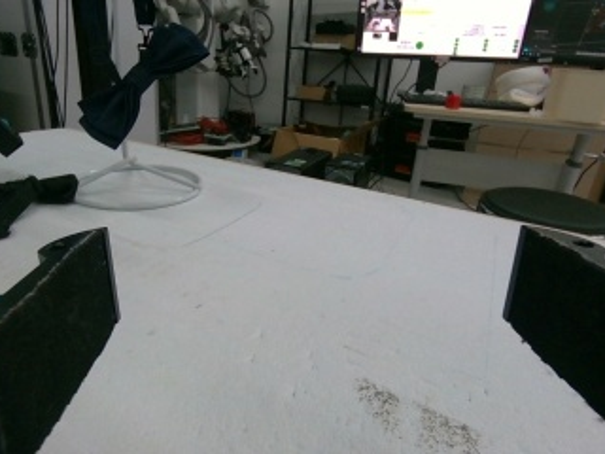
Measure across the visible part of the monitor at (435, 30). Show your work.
Physical size ~ 58.8 cm
Opposite edges: (358, 30), (524, 30)
Apparent size = 524 - 358 = 166 px
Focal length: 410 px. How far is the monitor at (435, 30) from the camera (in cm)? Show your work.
Distance from the camera = focal length * physical size / apparent size = 410 * 58.8 / 166 = 145.2 cm
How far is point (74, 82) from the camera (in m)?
1.44
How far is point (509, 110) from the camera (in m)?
1.38
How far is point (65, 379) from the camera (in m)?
0.07
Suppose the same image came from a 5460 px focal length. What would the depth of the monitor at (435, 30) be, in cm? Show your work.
Distance from the camera = focal length * physical size / apparent size = 5460 * 58.8 / 166 = 1934.0 cm
